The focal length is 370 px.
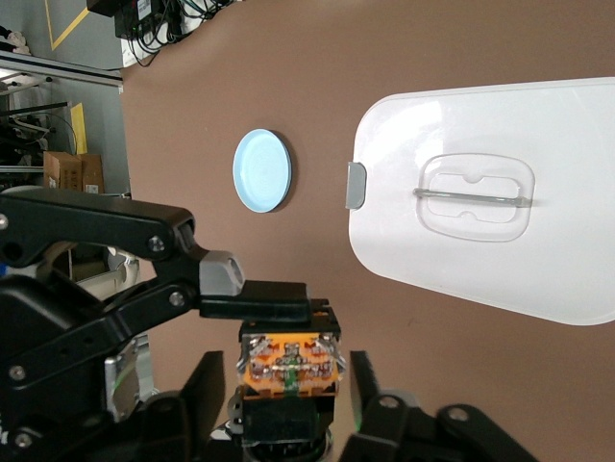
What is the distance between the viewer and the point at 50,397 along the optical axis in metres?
0.147

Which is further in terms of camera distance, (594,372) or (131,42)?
(131,42)

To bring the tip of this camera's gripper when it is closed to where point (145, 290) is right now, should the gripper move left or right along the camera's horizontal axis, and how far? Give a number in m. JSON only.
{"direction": "left", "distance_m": 0.052}

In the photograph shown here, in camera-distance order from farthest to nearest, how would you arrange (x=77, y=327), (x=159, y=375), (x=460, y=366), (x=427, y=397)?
(x=159, y=375)
(x=427, y=397)
(x=460, y=366)
(x=77, y=327)

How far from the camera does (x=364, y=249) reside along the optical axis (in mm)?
509

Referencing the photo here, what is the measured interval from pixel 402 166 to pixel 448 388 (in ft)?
1.284

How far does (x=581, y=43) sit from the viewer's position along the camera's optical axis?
0.456 metres

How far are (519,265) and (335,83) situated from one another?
0.459 m

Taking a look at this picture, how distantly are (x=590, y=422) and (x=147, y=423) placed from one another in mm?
608

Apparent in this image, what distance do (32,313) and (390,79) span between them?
60.3cm

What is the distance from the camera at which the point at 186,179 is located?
1025 mm

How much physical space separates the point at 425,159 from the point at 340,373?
14.10 inches

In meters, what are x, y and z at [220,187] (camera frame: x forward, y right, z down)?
(0.932, -0.224, -0.114)

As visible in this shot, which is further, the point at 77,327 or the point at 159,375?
the point at 159,375

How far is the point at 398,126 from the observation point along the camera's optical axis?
1.501 ft

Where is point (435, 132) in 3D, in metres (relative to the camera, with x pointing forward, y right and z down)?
(0.430, 0.146, -0.116)

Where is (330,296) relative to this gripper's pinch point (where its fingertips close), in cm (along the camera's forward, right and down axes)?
(58.6, 5.2, 7.0)

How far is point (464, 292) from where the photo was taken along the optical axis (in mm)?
432

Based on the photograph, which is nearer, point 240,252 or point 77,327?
point 77,327

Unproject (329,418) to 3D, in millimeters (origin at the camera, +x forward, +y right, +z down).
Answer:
(145, 8, 73)

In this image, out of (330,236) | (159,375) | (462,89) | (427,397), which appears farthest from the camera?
(159,375)

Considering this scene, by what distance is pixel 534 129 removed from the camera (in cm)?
36.6

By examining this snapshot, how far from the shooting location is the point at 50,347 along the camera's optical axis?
141mm

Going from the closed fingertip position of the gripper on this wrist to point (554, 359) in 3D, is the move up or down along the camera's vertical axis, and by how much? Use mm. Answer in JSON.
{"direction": "down", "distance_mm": 117}

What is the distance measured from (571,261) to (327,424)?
1.087ft

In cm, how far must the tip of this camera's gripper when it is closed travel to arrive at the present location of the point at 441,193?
33.2

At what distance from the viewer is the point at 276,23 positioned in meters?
0.758
